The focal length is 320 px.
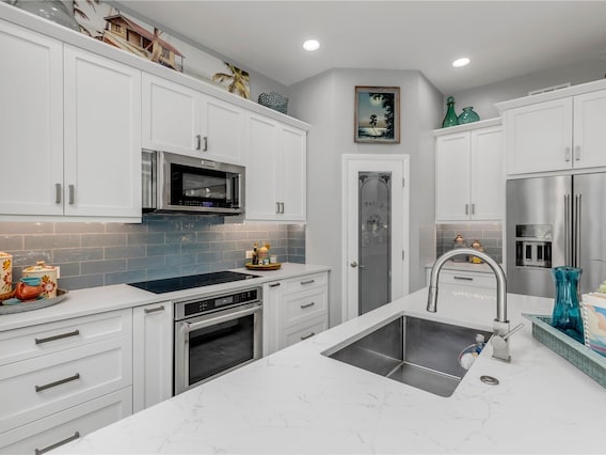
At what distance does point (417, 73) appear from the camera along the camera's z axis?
129 inches

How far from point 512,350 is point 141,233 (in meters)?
2.34

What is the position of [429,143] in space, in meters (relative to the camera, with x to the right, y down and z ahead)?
(1.38, -0.92, 3.49)

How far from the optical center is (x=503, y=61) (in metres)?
3.06

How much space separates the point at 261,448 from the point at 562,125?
3223 mm

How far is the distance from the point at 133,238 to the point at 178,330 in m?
0.83

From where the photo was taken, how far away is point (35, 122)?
162 cm

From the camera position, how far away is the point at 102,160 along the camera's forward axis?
1.87 meters

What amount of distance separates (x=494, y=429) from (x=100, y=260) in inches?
90.6

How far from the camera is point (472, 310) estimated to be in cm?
157

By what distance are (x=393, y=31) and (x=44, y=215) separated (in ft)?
9.12

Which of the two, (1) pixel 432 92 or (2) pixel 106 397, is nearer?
(2) pixel 106 397

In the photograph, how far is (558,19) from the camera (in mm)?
2436

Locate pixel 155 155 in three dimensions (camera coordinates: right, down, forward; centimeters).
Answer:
(-99, -48, 212)

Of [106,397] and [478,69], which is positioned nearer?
[106,397]

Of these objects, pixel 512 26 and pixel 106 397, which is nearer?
pixel 106 397

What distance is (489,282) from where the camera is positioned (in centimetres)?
301

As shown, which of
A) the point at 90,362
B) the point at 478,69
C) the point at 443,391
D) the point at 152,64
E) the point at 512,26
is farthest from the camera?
the point at 478,69

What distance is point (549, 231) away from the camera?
2.62m

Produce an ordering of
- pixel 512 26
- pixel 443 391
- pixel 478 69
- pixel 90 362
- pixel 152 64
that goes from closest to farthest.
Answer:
pixel 443 391 < pixel 90 362 < pixel 152 64 < pixel 512 26 < pixel 478 69

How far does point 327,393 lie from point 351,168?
2.69m

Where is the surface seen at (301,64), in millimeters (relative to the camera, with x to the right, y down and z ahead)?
(-18, -1620, 3166)

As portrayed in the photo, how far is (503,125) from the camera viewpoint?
2.91m
